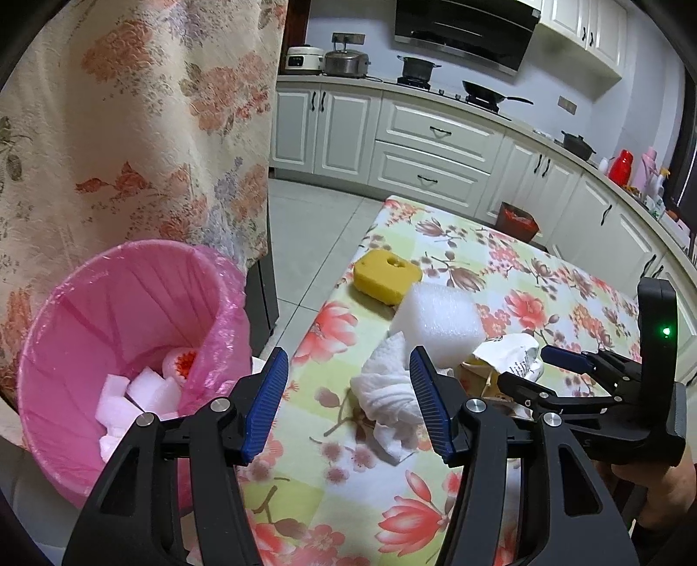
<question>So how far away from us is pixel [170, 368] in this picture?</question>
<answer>Around 25.4 centimetres.</answer>
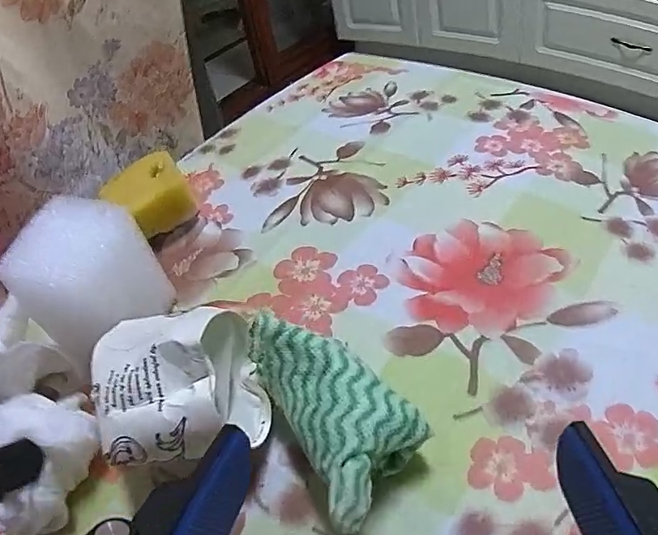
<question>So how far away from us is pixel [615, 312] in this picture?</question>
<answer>Around 19.0 centimetres.</answer>
